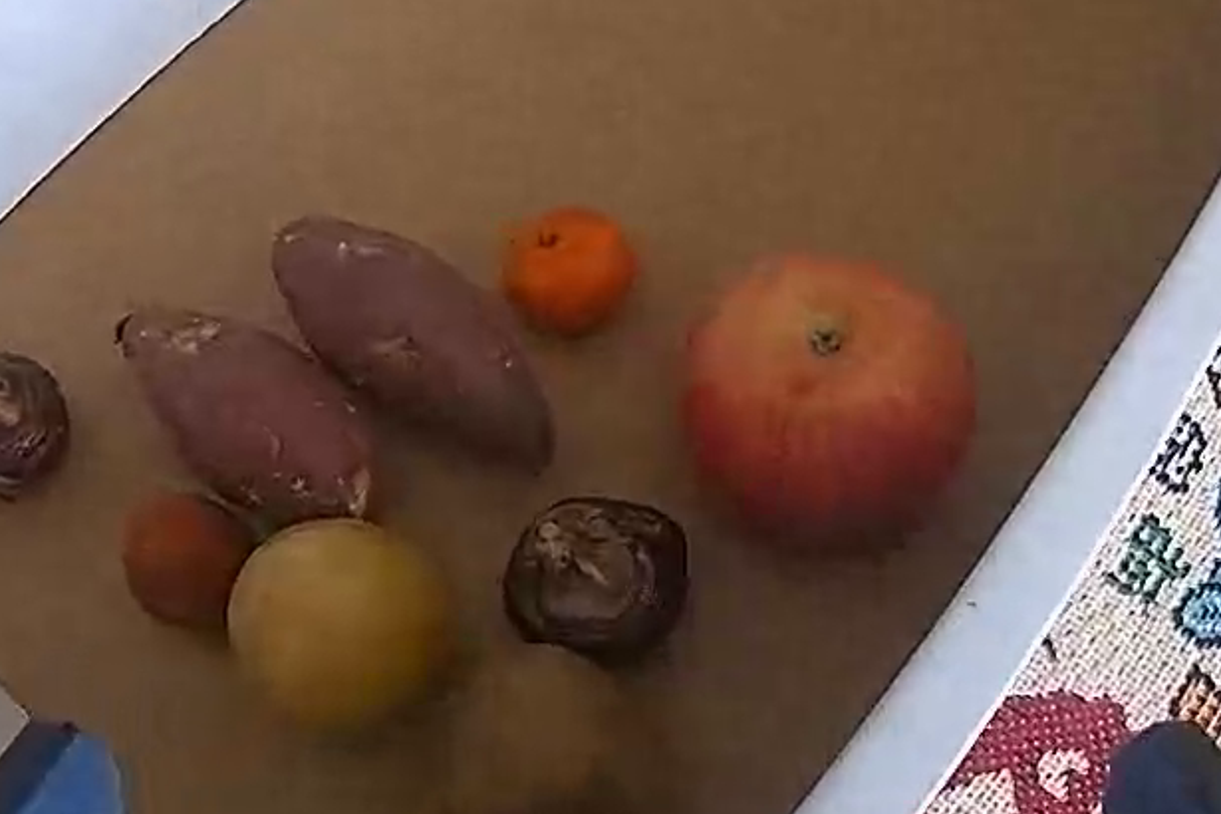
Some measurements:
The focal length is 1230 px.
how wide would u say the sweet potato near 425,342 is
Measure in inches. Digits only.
1.4
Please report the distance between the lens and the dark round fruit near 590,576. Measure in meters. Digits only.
0.260
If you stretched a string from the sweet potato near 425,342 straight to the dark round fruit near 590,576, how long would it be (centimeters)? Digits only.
6.7
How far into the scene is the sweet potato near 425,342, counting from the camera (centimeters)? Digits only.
28.1
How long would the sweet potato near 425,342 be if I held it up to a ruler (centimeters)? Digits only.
8.5
